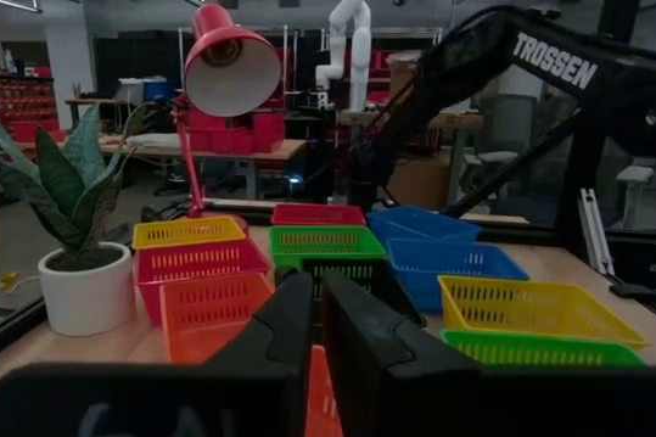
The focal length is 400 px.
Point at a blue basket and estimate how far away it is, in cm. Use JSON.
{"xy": [425, 259], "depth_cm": 63.6}
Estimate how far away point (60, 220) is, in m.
0.410
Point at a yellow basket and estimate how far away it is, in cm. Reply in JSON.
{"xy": [491, 304], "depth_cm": 45.3}
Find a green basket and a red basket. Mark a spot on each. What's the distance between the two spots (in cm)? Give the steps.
Green basket: pixel (495, 348), depth ≈ 34.3 cm
Red basket: pixel (290, 213), depth ≈ 73.5 cm
Difference in the image plane ≈ 21.9 cm
Depth difference = 73.5 - 34.3 = 39.2 cm
Distance = sqrt(difference in the image plane^2 + depth difference^2) = sqrt(21.9^2 + 39.2^2) = 44.9 cm
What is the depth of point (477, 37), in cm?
42.4
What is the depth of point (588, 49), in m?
0.330
